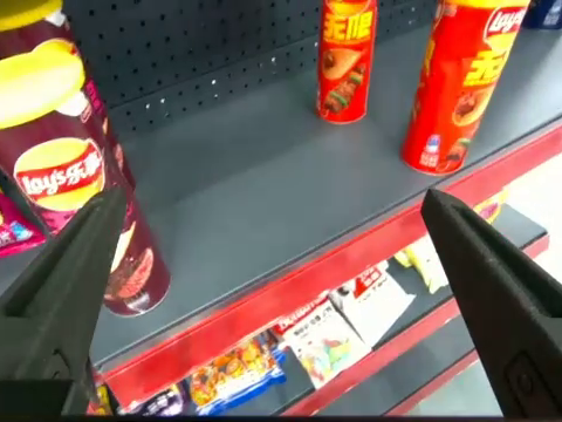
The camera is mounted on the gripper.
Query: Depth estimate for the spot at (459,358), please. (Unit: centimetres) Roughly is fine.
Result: 87 centimetres
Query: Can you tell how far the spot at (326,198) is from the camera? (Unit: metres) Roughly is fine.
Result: 0.41 metres
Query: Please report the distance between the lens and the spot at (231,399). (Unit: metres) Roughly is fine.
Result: 0.64 metres
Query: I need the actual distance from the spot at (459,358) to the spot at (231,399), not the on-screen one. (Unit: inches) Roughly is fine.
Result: 21 inches
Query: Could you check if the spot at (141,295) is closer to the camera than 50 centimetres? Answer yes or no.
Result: yes
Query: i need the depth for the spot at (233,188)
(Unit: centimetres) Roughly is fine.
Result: 43 centimetres
